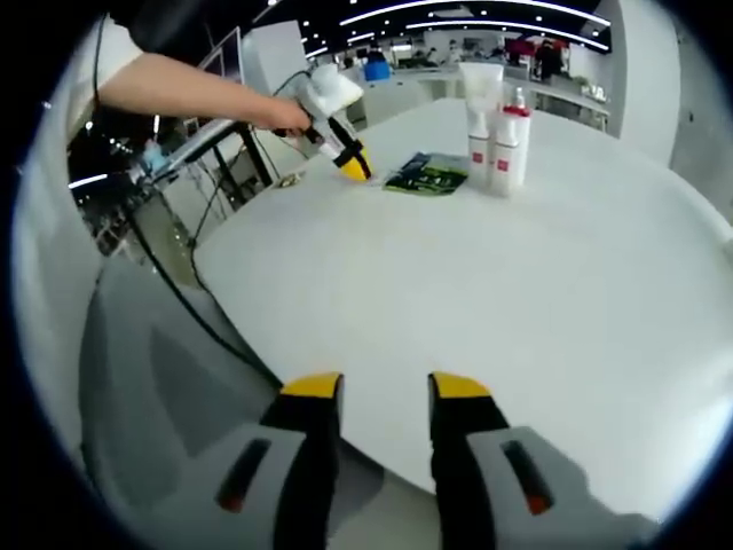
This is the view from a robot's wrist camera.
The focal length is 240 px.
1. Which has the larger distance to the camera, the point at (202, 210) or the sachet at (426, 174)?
point at (202, 210)
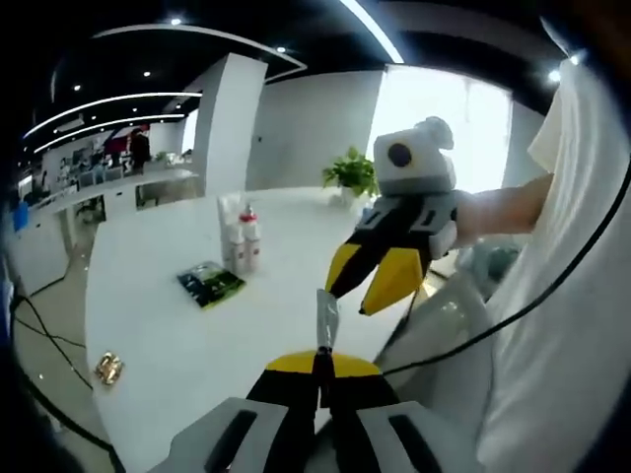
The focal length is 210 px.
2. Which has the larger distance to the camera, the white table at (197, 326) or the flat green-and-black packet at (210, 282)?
flat green-and-black packet
